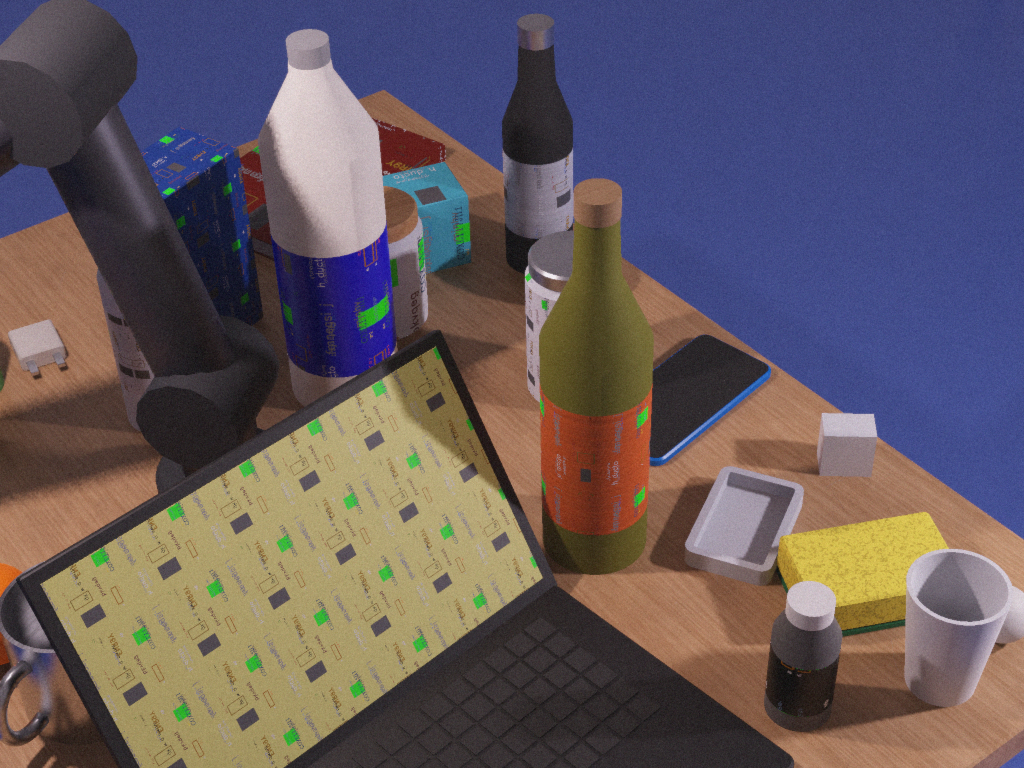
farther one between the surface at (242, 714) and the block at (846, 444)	The block at (846, 444)
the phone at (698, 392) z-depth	4.4 feet
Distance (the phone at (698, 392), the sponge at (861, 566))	0.8 feet
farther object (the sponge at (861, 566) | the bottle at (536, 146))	The bottle
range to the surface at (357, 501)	3.6 feet
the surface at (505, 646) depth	3.7 feet
